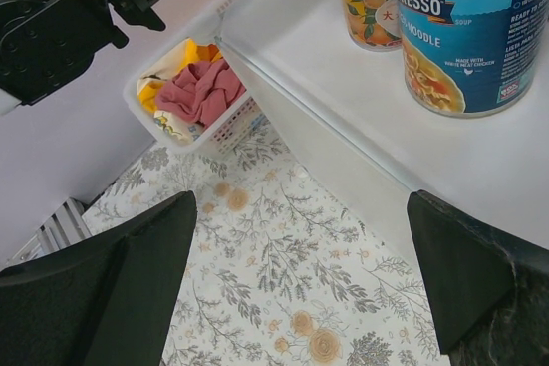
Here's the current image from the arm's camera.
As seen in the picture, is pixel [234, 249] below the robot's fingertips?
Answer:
yes
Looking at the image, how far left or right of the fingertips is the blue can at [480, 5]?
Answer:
8.3 centimeters right
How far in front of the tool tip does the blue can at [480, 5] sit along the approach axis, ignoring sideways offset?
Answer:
8.7 centimeters
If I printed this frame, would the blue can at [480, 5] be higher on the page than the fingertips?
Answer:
yes
